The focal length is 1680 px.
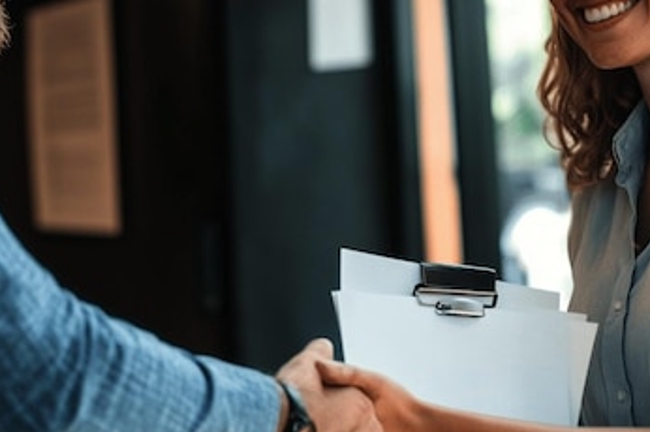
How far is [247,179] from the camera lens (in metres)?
3.84

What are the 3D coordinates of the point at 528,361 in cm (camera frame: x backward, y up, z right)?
(-189, -16, 23)

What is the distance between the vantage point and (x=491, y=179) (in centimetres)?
375

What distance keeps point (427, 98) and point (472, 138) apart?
0.16 metres

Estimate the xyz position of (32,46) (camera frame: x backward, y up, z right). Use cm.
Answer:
(-466, 47, -82)

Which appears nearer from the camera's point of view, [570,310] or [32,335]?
[32,335]

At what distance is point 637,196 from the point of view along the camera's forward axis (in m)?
2.04

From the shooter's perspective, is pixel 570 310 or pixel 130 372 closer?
pixel 130 372

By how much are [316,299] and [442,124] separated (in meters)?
0.50

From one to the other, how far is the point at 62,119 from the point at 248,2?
88cm

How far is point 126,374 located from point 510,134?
2.24 m

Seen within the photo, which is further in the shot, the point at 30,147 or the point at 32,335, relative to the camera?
the point at 30,147

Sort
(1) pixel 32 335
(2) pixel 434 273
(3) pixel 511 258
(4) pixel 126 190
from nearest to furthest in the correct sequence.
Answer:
(1) pixel 32 335
(2) pixel 434 273
(3) pixel 511 258
(4) pixel 126 190

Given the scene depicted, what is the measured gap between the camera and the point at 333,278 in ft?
12.8

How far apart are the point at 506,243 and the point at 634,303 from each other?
1.75 meters

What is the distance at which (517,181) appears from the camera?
11.9 feet

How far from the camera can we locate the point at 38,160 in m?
4.66

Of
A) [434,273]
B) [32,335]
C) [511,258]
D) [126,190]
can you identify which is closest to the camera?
[32,335]

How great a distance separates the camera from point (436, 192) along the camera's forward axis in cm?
386

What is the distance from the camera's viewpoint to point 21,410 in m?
1.48

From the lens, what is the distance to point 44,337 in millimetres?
1484

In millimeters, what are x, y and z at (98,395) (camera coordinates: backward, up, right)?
(-1503, -161, -203)

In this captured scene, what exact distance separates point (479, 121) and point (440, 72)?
0.18 metres
